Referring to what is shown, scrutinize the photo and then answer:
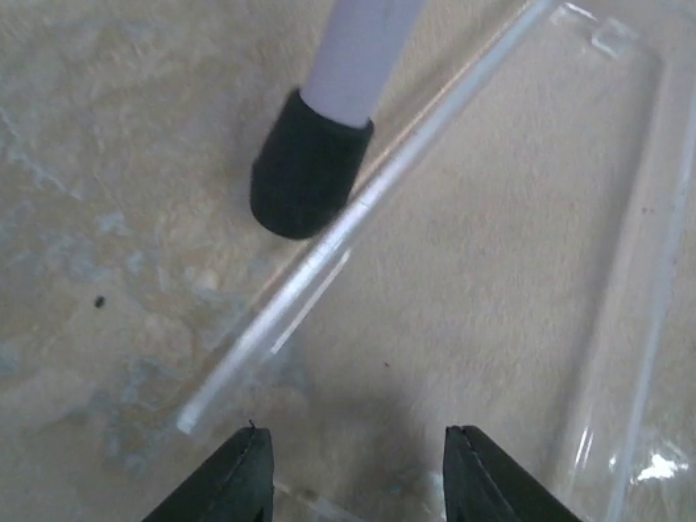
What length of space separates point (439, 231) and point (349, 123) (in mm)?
37

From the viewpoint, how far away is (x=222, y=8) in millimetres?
123

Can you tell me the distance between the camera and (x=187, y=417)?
0.101 metres

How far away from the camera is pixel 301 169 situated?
9.3 centimetres

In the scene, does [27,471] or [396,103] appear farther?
[396,103]

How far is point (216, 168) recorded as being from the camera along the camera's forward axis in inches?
4.47

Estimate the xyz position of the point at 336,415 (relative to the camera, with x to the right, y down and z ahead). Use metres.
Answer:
(-0.002, 0.032, 0.105)

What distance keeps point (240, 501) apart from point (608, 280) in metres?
0.093

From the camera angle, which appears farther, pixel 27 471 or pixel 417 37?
pixel 417 37

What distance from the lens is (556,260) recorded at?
0.386 ft

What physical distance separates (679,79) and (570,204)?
49mm

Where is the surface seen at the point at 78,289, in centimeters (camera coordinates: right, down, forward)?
(-5.5, 0.6, 10.5)

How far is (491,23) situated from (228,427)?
0.114 m

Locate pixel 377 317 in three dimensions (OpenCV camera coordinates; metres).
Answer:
(0.006, 0.012, 0.110)

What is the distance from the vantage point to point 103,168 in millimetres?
111

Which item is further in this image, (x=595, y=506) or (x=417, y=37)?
(x=417, y=37)

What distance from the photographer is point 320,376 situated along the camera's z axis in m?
0.106

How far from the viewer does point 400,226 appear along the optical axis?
11.5cm

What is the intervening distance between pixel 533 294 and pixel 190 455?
0.080 meters

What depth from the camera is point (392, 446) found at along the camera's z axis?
10.5cm

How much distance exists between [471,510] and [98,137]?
10.4 cm
